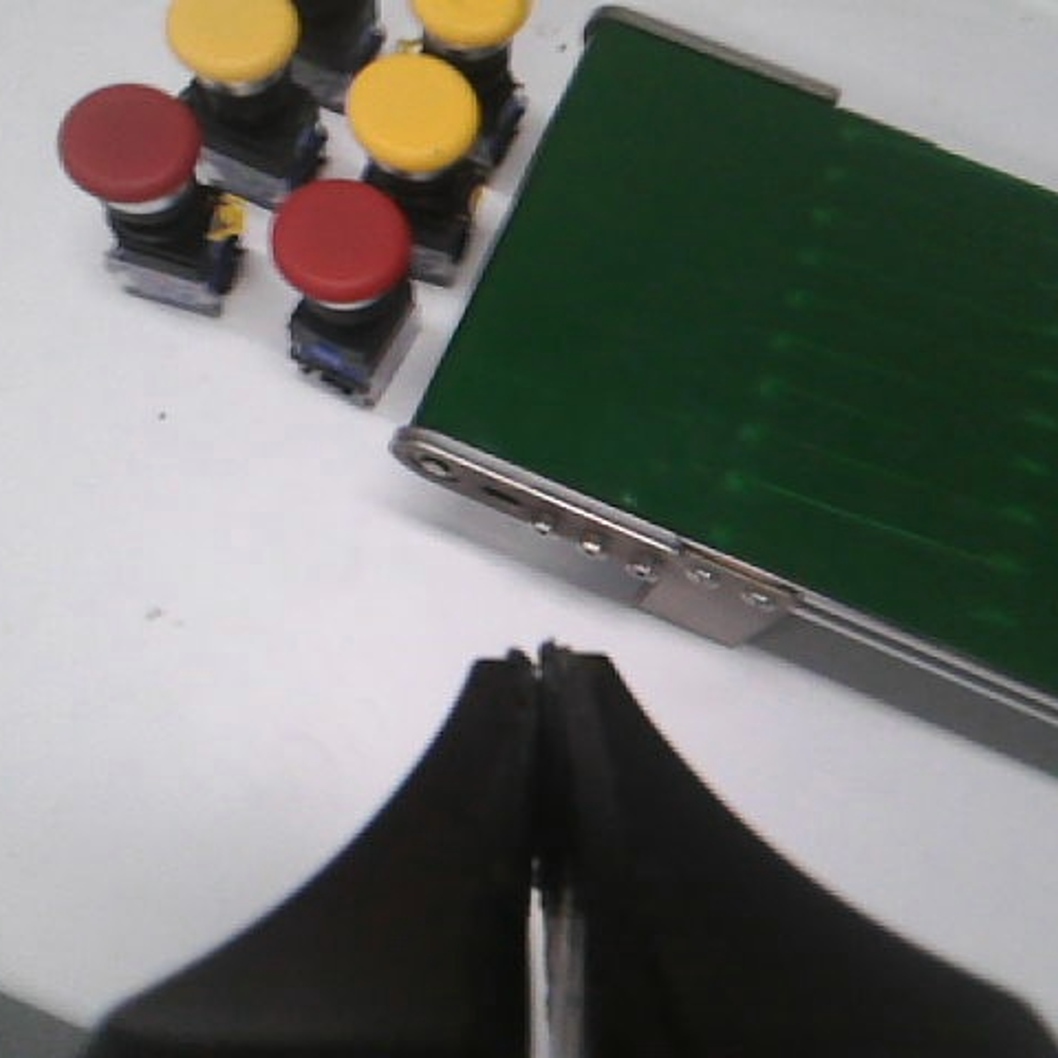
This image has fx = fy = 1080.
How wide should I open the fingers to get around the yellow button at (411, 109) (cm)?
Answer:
~3.8 cm
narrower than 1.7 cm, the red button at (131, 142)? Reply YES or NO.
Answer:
NO
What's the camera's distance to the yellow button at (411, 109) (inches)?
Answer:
~12.2 in
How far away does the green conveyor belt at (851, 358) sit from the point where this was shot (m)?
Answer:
~0.305 m
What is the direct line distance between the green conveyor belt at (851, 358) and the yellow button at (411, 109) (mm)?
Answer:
~143 mm
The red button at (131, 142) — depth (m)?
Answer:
~0.299 m
